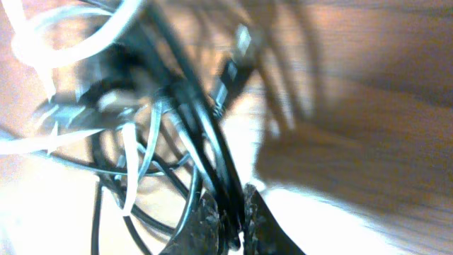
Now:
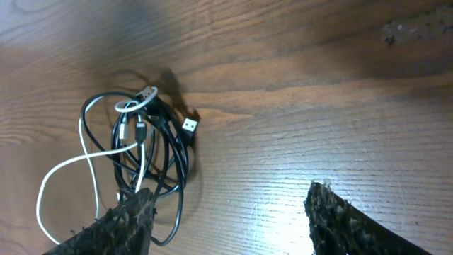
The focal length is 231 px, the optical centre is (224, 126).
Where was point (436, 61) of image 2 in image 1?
out of view
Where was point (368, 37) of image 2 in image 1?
out of view
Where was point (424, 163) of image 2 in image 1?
out of view
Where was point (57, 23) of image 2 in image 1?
out of view
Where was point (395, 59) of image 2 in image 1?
out of view
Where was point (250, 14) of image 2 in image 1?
out of view
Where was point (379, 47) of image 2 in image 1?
out of view
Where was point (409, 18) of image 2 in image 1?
out of view
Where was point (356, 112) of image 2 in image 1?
out of view
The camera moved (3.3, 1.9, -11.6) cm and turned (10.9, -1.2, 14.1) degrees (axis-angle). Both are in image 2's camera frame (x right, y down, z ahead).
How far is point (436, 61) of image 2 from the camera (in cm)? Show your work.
In image 1: out of view, so can't triangulate
Depth by eye ≈ 13.7 cm
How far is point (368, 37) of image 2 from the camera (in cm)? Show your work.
In image 1: out of view, so can't triangulate
Depth by eye ≈ 15.3 cm
